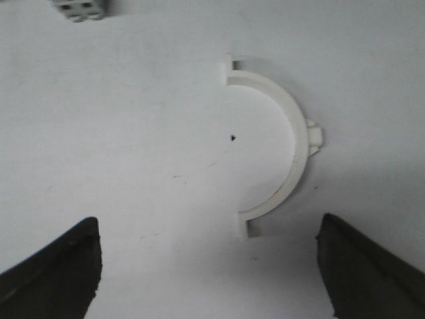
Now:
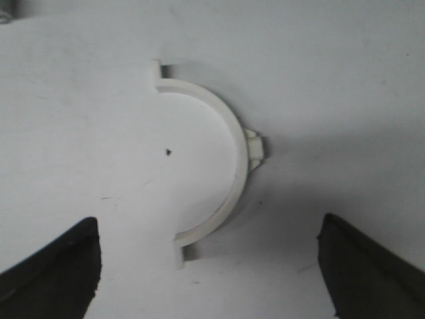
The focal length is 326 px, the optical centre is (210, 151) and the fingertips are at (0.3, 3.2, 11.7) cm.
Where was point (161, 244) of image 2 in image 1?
[224, 221]
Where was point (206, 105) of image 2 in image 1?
[268, 97]
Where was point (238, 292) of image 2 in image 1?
[293, 269]
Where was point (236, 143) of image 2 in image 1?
[295, 132]
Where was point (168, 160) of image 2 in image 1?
[232, 145]
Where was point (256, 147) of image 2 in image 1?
[316, 135]
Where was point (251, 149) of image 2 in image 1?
[311, 136]
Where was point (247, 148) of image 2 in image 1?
[307, 135]
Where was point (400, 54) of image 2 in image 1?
out of view
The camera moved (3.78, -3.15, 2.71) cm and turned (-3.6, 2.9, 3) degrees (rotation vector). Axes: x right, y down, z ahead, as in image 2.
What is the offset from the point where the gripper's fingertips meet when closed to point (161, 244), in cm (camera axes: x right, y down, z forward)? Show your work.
Same point in image 1: (224, 221)
Lens distortion: small
With the camera's turn undone = (224, 221) rotated by (3.6, -2.9, -3) degrees = (210, 199)
Disparity in x = 210 − 161 = 49 px
Pixels from centre = 210 − 210 = 0 px
Depth = (focal length × move right − pixels from centre × move ahead) ÷ disparity = (326 × 3.78 − 0 × 2.71) ÷ 49 = (1232.28 − 0) ÷ 49 = 1232.28 ÷ 49 = 25.1 cm
Right of the camera = (x − centre x) × depth ÷ focal length = (161 − 210) × 25.1 ÷ 326 = -3.8 cm
Down from the camera = (y − centre y) × depth ÷ focal length = (244 − 151) × 25.1 ÷ 326 = 7.2 cm
Offset = (right, down, depth) − fingertips = (-3.8, 7.2, 25.1) − (0.3, 3.2, 11.7) = (-4.1, 4.0, 13.4) cm
Between the fingers? no
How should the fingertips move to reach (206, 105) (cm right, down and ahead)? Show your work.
Same point in image 1: (268, 97)
Lens distortion: small
With the camera's turn undone = (268, 97) rotated by (3.6, -2.9, -3) degrees = (248, 74)
Disparity in x = 248 − 206 = 42 px
Pixels from centre = 248 − 210 = 38 px
Depth = (focal length × move right − pixels from centre × move ahead) ÷ disparity = (326 × 3.78 − 38 × 2.71) ÷ 42 = (1232.28 − 102.98) ÷ 42 = 1129.3 ÷ 42 = 26.9 cm
Right of the camera = (x − centre x) × depth ÷ focal length = (206 − 210) × 26.9 ÷ 326 = -0.3 cm
Down from the camera = (y − centre y) × depth ÷ focal length = (105 − 151) × 26.9 ÷ 326 = -3.8 cm
Offset = (right, down, depth) − fingertips = (-0.3, -3.8, 26.9) − (0.3, 3.2, 11.7) = (-0.6, -7.0, 15.2) cm
Between the fingers? no
